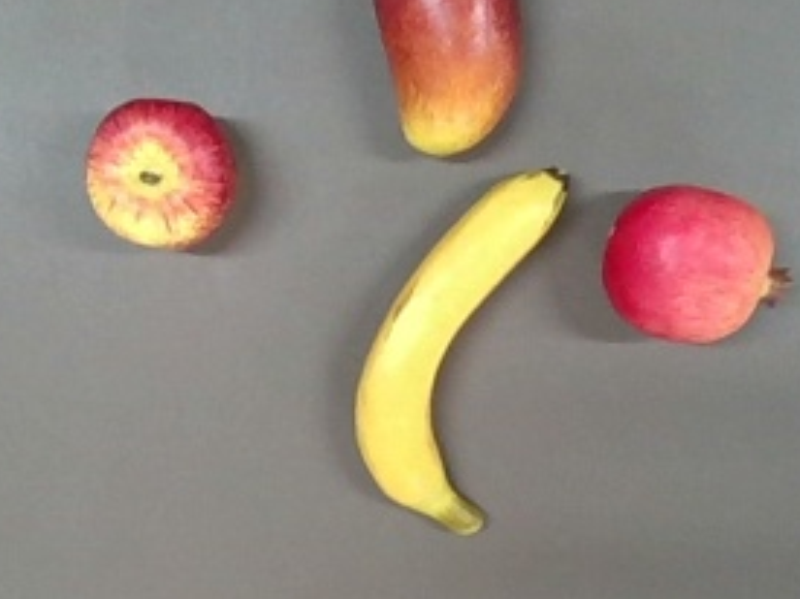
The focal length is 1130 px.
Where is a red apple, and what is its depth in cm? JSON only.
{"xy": [158, 170], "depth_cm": 52.3}
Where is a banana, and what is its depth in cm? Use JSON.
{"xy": [493, 236], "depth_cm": 54.6}
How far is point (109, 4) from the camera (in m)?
0.57
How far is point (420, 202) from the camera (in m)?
0.58
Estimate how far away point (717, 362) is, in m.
0.59
